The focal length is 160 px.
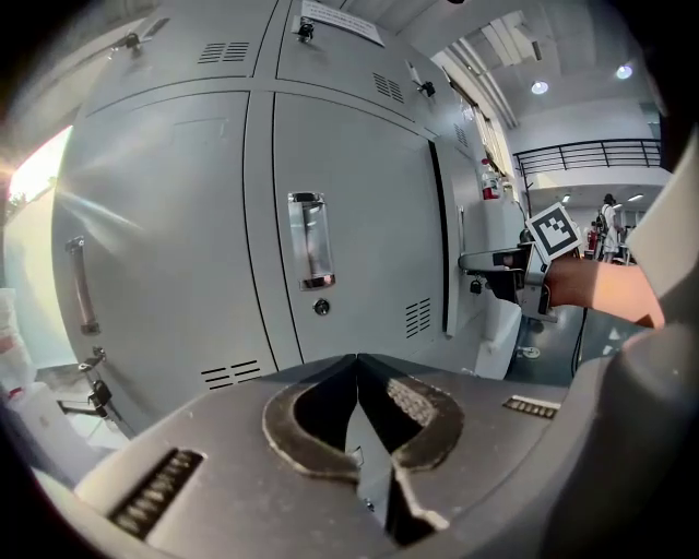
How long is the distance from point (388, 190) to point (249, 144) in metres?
0.19

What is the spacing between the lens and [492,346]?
0.48 m

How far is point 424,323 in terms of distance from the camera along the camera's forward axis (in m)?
0.30

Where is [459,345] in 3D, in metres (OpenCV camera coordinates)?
(0.306, 0.194, 0.406)

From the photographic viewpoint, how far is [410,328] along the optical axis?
27.9 centimetres

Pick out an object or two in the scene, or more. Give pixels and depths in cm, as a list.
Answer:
- closed doors (339, 207): 19.2 cm

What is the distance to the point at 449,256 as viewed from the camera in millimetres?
304

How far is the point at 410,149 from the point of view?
24.4 cm

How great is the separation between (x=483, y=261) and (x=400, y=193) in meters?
0.17

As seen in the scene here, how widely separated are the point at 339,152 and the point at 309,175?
0.183ft

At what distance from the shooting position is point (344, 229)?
0.651ft

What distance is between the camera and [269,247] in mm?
158

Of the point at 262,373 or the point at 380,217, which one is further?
the point at 380,217

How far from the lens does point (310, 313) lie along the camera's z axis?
18.7 cm

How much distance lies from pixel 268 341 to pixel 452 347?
439mm

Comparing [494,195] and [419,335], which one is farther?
[494,195]

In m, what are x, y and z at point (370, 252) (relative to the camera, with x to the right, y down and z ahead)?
(0.025, -0.034, 0.221)

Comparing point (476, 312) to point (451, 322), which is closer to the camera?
point (451, 322)
